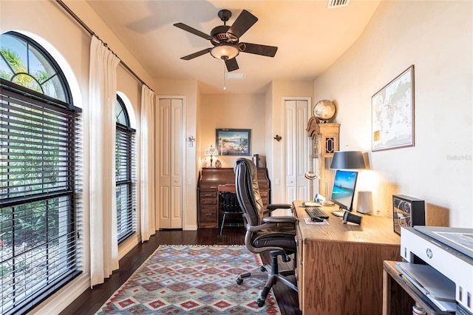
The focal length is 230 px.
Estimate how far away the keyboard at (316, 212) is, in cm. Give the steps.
Opposite edges: (306, 212), (327, 214)
Actual size ≈ 21.8 cm
Apparent size = √((327 − 306)² + (214 − 212)²) = 21 px
Depth = focal length × actual size / apparent size = 230 × 21.8 / 21 = 238.8 cm
